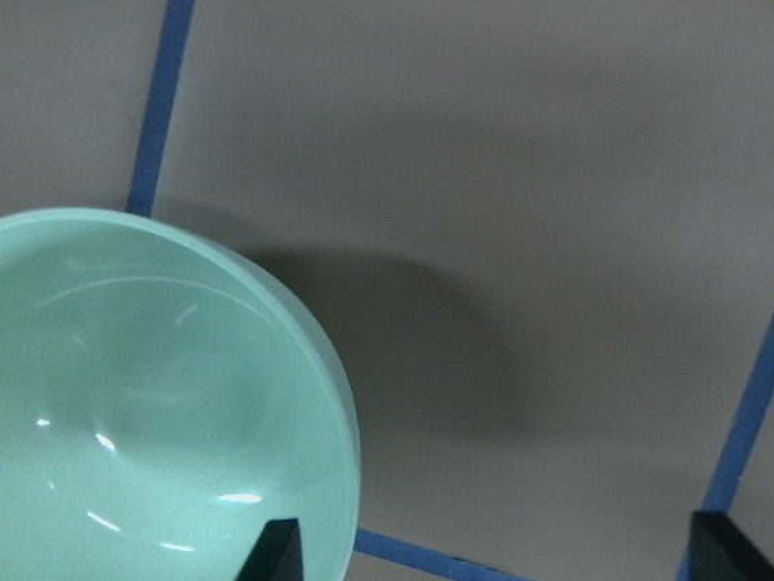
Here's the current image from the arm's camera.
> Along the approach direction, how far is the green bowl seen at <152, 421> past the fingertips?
6.9 centimetres in the pointing direction.
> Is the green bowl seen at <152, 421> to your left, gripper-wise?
Yes
